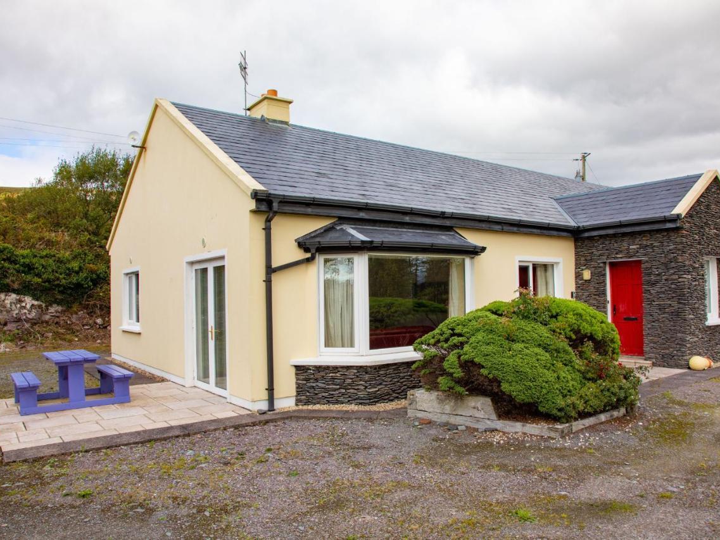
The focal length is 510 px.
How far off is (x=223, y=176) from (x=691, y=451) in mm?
7023

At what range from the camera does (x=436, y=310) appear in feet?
28.5

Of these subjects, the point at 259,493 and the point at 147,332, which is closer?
the point at 259,493

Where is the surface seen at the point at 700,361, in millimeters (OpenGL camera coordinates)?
(6760, -1809, -10028)

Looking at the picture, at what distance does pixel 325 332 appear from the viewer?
25.0 ft

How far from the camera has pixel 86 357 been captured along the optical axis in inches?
300

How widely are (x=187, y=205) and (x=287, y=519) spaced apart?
673 cm

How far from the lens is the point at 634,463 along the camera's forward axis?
496cm

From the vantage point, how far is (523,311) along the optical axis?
6.62 meters

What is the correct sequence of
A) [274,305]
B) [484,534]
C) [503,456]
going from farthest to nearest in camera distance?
1. [274,305]
2. [503,456]
3. [484,534]

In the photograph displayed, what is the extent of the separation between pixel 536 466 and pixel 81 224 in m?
20.0

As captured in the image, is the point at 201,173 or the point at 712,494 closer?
the point at 712,494

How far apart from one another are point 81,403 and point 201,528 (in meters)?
4.91

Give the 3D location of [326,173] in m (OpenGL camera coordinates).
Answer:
(-0.60, 1.72, -8.96)

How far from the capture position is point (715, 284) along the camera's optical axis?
11693mm

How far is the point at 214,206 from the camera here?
819cm

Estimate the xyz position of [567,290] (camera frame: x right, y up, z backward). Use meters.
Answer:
(4.81, -0.47, -11.73)

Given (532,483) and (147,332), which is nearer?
(532,483)

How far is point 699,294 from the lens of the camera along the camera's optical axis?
10.5 m

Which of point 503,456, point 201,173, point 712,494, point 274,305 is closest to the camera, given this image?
point 712,494

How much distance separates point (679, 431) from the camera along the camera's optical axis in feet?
19.7

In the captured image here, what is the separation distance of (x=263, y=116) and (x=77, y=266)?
33.2 feet

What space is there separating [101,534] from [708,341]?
11.7 meters
